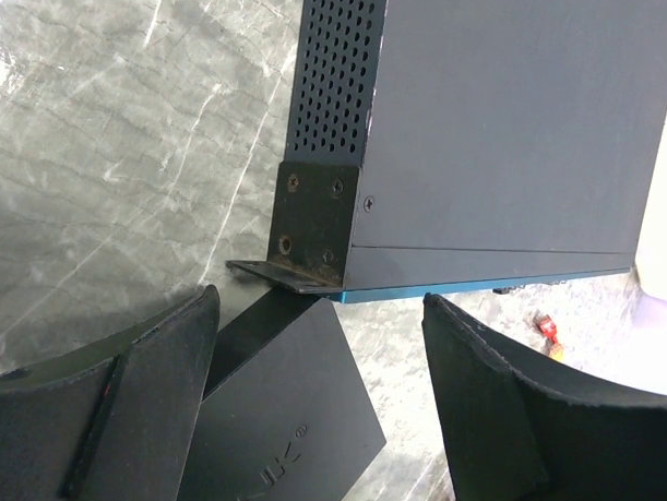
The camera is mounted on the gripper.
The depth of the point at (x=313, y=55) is 16 cm.
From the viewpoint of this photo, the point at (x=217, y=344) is 16 cm away.
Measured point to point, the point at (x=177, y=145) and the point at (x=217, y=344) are 7 cm apart.
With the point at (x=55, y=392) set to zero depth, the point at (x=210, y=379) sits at 8 cm.
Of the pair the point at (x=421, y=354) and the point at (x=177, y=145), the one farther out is the point at (x=421, y=354).
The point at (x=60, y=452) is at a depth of 7 cm.
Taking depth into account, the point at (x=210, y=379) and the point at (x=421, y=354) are 16 cm apart.
